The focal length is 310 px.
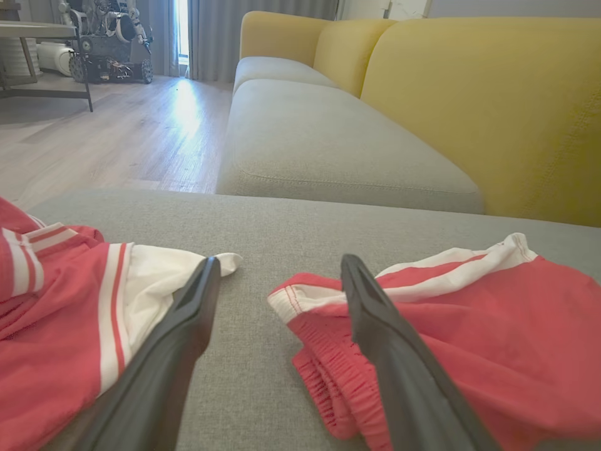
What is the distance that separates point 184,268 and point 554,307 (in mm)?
295

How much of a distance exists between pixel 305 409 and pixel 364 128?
771 millimetres

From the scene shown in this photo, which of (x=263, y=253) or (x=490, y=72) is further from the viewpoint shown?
(x=490, y=72)

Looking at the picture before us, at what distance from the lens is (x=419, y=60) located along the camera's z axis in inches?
41.49

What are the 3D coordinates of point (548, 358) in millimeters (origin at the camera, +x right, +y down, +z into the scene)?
(161, 86, 199)

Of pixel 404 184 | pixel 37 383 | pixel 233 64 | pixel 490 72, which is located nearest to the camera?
pixel 37 383

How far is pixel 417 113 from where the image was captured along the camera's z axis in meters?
1.030

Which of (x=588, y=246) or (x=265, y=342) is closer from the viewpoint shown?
(x=265, y=342)

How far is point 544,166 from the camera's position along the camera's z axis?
611 millimetres

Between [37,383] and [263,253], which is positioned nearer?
[37,383]

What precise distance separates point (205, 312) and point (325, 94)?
50.02 inches

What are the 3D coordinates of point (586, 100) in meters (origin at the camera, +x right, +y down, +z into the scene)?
(0.496, -0.217, 0.547)

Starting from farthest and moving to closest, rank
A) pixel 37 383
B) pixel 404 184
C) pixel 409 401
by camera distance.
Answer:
pixel 404 184, pixel 37 383, pixel 409 401

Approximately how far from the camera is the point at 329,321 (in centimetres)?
17.6

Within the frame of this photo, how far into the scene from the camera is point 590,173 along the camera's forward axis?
23.38 inches

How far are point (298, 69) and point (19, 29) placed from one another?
1.497 meters

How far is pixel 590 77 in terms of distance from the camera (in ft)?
1.778

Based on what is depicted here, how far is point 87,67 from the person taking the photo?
252.5cm

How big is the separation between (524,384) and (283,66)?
218.7 cm

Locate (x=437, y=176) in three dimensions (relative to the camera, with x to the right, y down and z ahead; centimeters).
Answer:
(28.6, -10.1, 66.3)

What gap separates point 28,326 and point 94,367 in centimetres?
4.6

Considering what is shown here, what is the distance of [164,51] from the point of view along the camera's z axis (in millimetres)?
3107

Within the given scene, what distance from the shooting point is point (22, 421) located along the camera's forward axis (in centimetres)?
12.4
